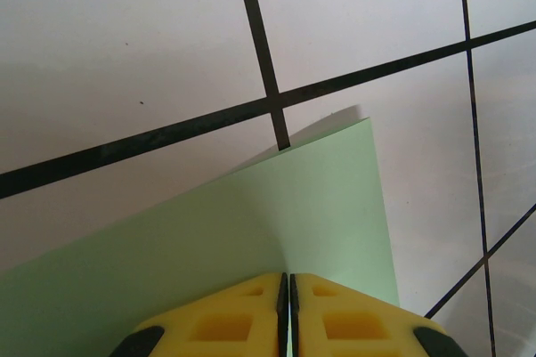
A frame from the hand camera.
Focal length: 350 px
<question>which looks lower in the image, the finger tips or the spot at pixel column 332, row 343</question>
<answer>The spot at pixel column 332, row 343.</answer>
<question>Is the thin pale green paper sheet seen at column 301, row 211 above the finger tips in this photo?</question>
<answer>Yes.</answer>
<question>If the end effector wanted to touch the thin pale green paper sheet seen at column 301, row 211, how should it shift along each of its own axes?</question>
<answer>0.003 metres to the right, 0.017 metres up, 0.012 metres forward.</answer>
